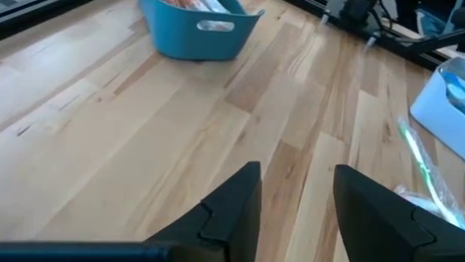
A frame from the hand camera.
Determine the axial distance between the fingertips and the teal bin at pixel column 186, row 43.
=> approximately 31.7 centimetres
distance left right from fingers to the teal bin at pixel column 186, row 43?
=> 11.5 centimetres left
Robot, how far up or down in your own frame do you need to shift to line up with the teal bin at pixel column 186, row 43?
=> 1.6 centimetres up
